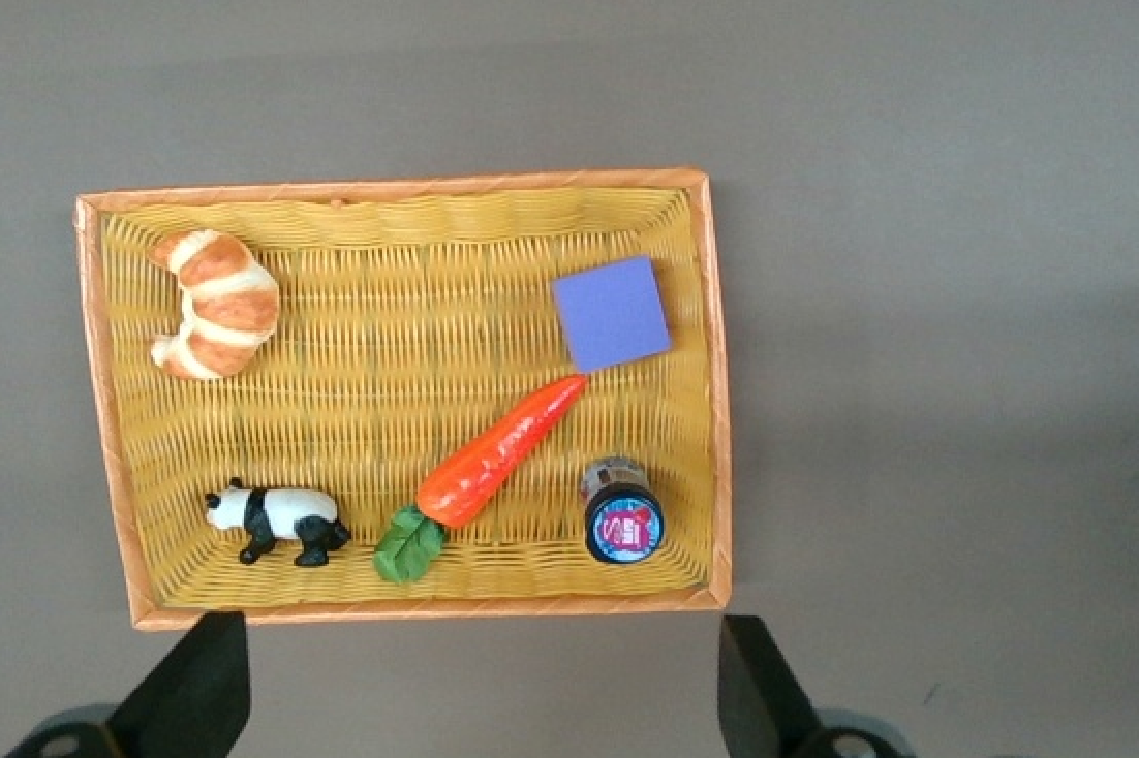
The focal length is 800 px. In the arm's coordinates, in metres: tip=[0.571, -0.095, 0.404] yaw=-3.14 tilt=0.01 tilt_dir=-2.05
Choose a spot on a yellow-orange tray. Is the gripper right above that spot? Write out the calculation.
Yellow-orange tray: pixel (693, 228)
Spot straight below the gripper: (516, 409)
Error right in the image: about 0.113 m
Error up in the image: about 0.117 m
Image right, in the arm's axes = (cos(yaw), sin(yaw)) = (cos(-3.14), sin(-3.14)) = (-1.000, -0.002)
Image up, in the arm's axes = (-sin(yaw), cos(yaw)) = (0.002, -1.000)
Move = error right * image right + error up * image up = 0.113 * (-1.000, -0.002) + 0.117 * (0.002, -1.000) = (-0.113, -0.117) m
Target = tip + move = (0.571, -0.095) + (-0.113, -0.117) = (0.458, -0.212) m
Distance to move = sqrt((-0.113)^2 + (-0.117)^2) = 0.163 m
Lined up (within 0.02 m)? 0.163 >= 0.02, so no
